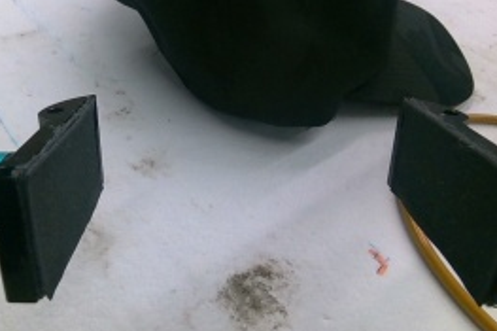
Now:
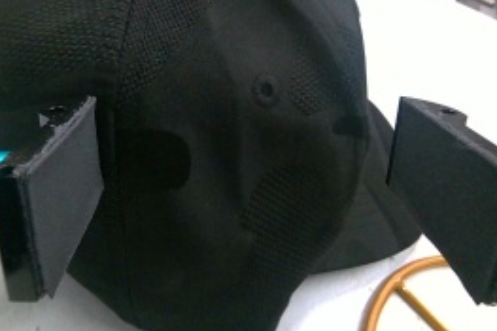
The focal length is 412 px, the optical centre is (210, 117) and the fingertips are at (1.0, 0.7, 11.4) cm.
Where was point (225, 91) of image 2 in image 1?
out of view
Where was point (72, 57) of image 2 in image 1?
out of view
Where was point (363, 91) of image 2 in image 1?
out of view
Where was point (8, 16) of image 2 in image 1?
out of view
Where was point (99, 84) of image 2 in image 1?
out of view
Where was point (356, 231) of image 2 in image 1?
[401, 80]
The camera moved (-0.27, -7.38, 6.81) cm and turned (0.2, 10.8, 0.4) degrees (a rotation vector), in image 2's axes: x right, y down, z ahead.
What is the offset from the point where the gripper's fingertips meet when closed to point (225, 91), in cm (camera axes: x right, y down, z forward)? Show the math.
In image 1: out of view, so can't triangulate
Estimated depth ≈ 10.7 cm
Right of the camera = (x - centre x) × depth / focal length = (225 - 210) × 10.7 / 412 = 0.4 cm
Down from the camera = (y - centre y) × depth / focal length = (91 - 117) × 10.7 / 412 = -0.7 cm
Offset = (right, down, depth) - fingertips = (0.4, -0.7, 10.7) - (1.0, 0.7, 11.4) = (-0.6, -1.4, -0.7) cm
If I closed now, would that point be between the fingertips? maybe
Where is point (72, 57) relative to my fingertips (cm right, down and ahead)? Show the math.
In image 1: out of view, so can't triangulate
Estimated depth ≈ 10.6 cm
Right of the camera = (x - centre x) × depth / focal length = (72 - 210) × 10.6 / 412 = -3.6 cm
Down from the camera = (y - centre y) × depth / focal length = (57 - 117) × 10.6 / 412 = -1.5 cm
Offset = (right, down, depth) - fingertips = (-3.6, -1.5, 10.6) - (1.0, 0.7, 11.4) = (-4.6, -2.2, -0.8) cm
If I closed now, would that point be between the fingertips? no
